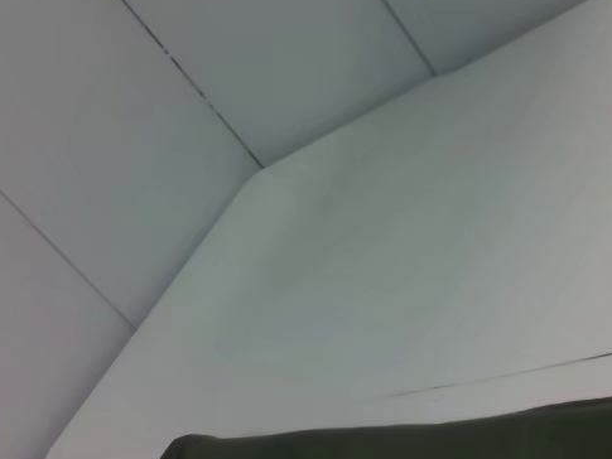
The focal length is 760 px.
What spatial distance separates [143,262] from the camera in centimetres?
111.2

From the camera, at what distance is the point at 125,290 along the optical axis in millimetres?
1080

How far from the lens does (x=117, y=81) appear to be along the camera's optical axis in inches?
45.16

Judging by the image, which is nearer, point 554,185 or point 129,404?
point 554,185

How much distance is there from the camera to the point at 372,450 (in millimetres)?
496

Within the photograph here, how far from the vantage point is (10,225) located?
97.4cm

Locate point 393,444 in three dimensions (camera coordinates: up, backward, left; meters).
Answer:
(-0.135, -0.488, -0.054)

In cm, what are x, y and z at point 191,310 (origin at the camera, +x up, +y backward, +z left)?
(-10.3, -96.8, 14.6)

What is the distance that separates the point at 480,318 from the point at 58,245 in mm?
663

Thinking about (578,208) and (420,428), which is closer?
(420,428)

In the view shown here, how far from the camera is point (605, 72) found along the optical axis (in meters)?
0.71

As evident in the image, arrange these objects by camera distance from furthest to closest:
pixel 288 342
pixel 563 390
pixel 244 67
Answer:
pixel 244 67, pixel 288 342, pixel 563 390

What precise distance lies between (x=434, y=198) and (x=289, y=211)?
12.11 inches

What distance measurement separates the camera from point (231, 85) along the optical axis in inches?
47.55

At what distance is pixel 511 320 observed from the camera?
0.51 metres

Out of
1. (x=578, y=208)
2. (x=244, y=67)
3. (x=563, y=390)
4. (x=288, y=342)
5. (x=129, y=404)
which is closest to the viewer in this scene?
(x=563, y=390)

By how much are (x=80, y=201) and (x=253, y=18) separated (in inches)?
14.28

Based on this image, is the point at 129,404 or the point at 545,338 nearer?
the point at 545,338

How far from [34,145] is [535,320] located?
756mm

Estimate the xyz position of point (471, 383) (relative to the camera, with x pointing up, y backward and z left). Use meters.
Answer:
(-0.096, -0.486, -0.103)

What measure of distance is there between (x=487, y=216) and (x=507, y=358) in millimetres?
186

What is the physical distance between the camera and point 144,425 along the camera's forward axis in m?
0.78

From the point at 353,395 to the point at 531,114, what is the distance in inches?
13.53
